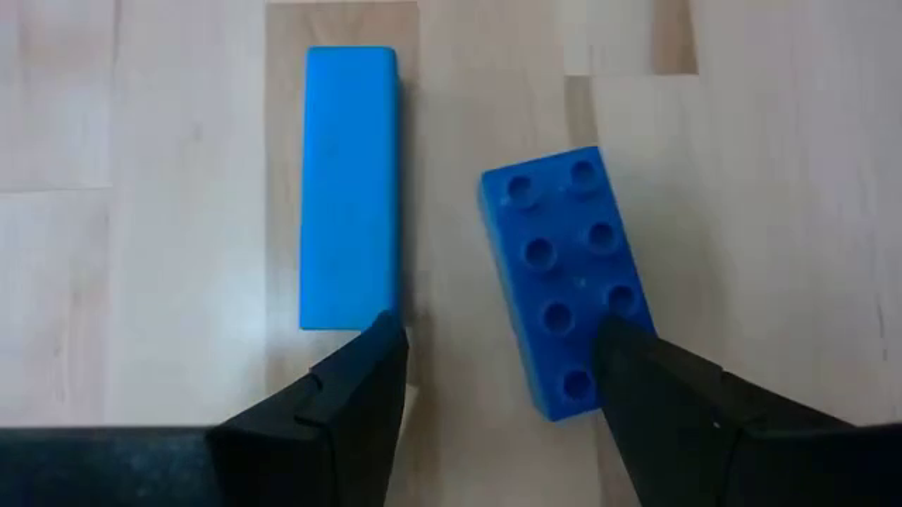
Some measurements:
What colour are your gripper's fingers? My gripper's fingers are black.
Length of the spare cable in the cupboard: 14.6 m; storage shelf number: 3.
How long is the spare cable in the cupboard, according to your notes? The spare cable in the cupboard is 14.6 m long.
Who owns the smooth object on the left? I can't tell from the photo.
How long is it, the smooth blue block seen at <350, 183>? Around 0.075 m
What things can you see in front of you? I can see a smooth blue block, a blue block with two rows of round marks, a pale wooden surface and my two gripper fingers.
